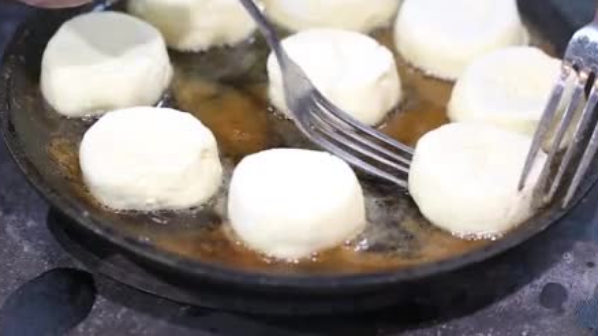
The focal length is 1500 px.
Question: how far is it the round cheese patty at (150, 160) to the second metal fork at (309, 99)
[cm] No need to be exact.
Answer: around 9 centimeters

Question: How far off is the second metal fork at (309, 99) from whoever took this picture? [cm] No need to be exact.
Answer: around 69 centimeters

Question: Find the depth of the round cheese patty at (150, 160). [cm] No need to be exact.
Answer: around 65 centimeters

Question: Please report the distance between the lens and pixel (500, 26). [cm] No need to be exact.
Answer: around 74 centimeters

